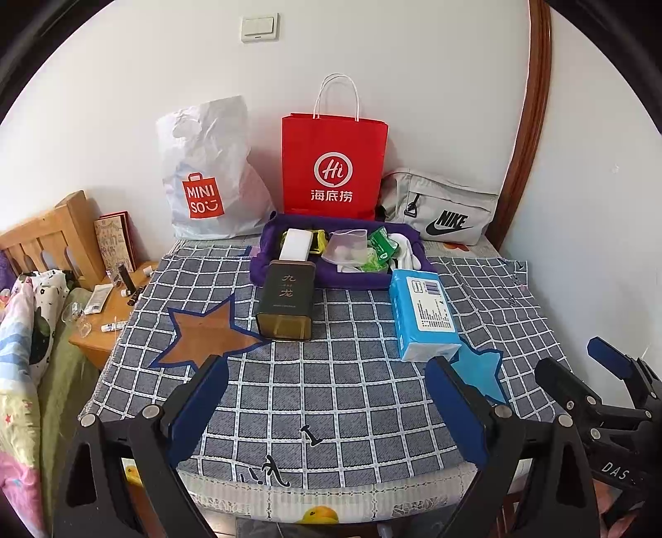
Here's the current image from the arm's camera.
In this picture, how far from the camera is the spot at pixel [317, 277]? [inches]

approximately 17.7 inches

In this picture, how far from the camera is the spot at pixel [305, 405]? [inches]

approximately 12.1 inches

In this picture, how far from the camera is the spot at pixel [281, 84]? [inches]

approximately 18.1 inches

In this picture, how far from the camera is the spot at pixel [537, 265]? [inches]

approximately 23.1 inches

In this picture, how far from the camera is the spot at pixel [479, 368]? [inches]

approximately 13.8 inches

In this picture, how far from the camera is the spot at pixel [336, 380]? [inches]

approximately 13.3 inches

